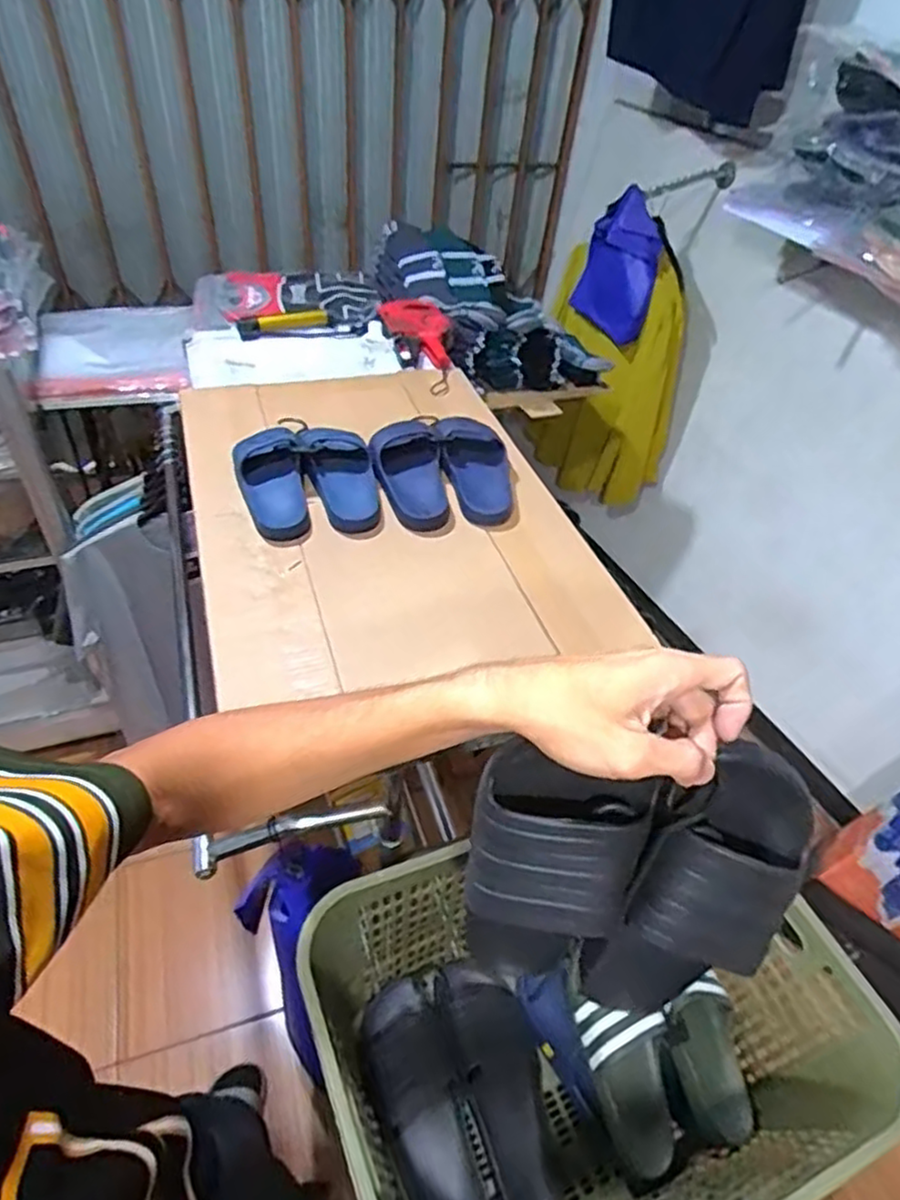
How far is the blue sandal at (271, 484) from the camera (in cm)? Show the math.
Edges: (259, 431), (287, 542)
Real span ≈ 15.8 cm
Span in the image = √((287 - 259)² + (542 - 431)²) = 114 px
Focal length ≈ 700 px
Distance from the camera = focal length × real span / span in the image = 700 × 15.8 / 114 = 97.0 cm
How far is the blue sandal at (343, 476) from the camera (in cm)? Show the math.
Edges: (325, 428), (356, 536)
Real span ≈ 16.0 cm
Span in the image = √((356 - 325)² + (536 - 428)²) = 112 px
Distance from the camera = focal length × real span / span in the image = 700 × 16.0 / 112 = 100.0 cm
